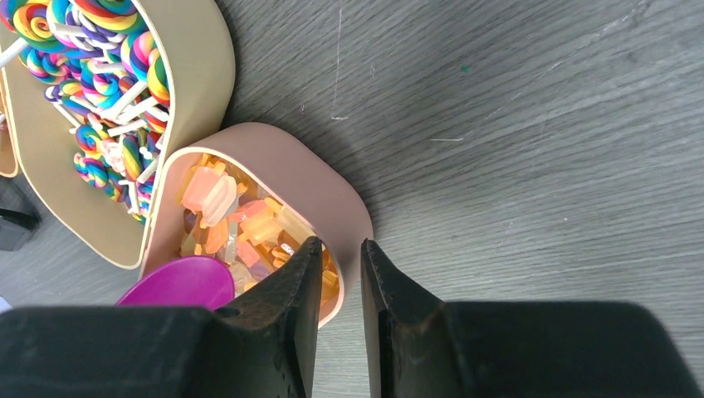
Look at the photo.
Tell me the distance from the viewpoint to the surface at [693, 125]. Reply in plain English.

In this image, the depth of the surface at [693, 125] is roughly 0.110 m.

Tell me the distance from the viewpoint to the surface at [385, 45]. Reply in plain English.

In this image, the depth of the surface at [385, 45] is roughly 0.137 m.

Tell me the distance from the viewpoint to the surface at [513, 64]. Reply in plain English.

In this image, the depth of the surface at [513, 64] is roughly 0.122 m.

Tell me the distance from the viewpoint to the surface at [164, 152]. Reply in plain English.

In this image, the depth of the surface at [164, 152] is roughly 0.151 m.

